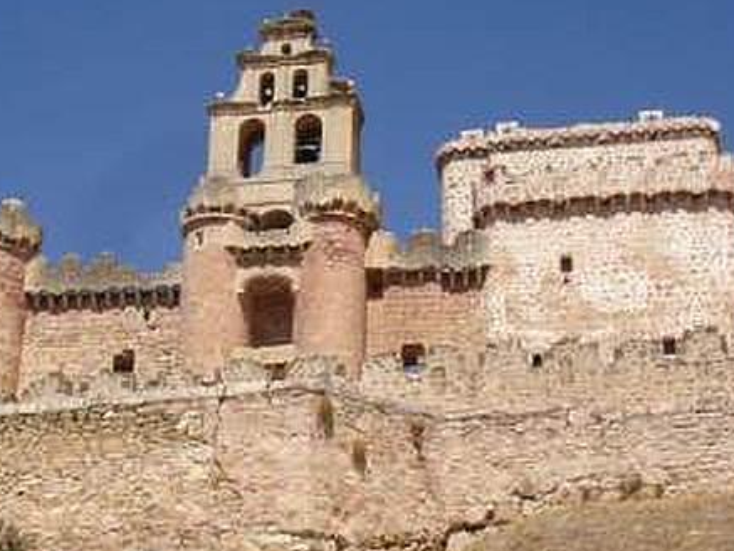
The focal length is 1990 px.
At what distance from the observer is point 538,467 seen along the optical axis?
31.1 metres

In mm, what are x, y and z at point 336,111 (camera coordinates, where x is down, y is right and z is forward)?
(-4018, -742, 48796)

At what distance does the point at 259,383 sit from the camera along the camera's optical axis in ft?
101

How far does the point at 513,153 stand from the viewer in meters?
49.2

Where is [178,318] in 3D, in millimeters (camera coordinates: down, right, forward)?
(997, -4375, 46125)

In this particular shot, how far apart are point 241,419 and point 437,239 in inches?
643

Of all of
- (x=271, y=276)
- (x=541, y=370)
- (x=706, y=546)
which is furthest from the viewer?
(x=271, y=276)

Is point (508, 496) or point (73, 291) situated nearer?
point (508, 496)

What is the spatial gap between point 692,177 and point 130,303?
1334cm

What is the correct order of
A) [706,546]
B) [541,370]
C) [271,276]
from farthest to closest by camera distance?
[271,276], [541,370], [706,546]

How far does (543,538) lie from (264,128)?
883 inches

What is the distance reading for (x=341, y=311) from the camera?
4321 cm

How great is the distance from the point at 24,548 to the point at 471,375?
457 inches

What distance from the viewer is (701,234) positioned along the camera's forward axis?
45103 millimetres

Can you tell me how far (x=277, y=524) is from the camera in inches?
1149

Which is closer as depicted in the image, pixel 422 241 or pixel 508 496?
pixel 508 496

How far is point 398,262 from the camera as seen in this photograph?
45.2 m

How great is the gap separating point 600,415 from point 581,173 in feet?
50.9

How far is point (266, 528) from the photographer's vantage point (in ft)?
95.6

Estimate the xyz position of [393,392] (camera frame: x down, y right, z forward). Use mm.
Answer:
(1910, 438, 32594)

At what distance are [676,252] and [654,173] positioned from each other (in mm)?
1998

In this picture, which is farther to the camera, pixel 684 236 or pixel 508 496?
pixel 684 236

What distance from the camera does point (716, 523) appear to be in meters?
28.3
